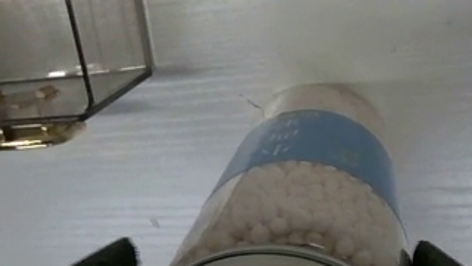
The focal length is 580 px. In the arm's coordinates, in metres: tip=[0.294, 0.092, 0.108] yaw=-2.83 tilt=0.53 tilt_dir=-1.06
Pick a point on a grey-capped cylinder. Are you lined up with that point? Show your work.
Grey-capped cylinder: at (304, 197)
Where the gripper would land: (272, 252)
Error right in the picture ≈ 0.011 m
Error up in the picture ≈ 0.023 m
Picture right, in the arm's axes = (cos(yaw), sin(yaw)) = (cos(-2.83), sin(-2.83)) = (-0.952, -0.307)
Picture up, in the arm's axes = (-sin(yaw), cos(yaw)) = (0.307, -0.952)
Move = error right × picture right + error up × picture up = 0.011 × (-0.952, -0.307) + 0.023 × (0.307, -0.952) = (-0.003, -0.025) m
Target = tip + move = (0.294, 0.092) + (-0.003, -0.025) = (0.291, 0.067) m
Distance to move = √((-0.003)² + (-0.025)²) = 0.025 m
Lined up (within 0.02 m)? 0.025 ≥ 0.02, so no
